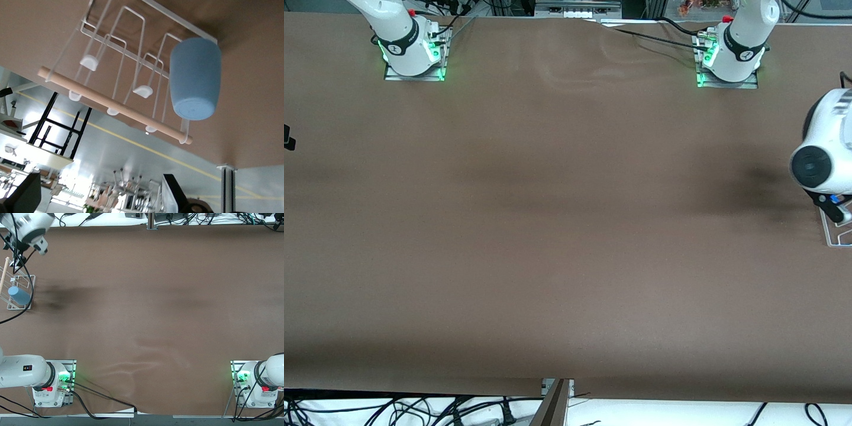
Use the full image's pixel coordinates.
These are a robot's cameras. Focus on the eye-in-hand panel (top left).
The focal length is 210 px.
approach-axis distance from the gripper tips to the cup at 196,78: 4.3 inches
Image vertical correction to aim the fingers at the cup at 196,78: Up
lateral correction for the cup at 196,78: Right by 4.5 inches
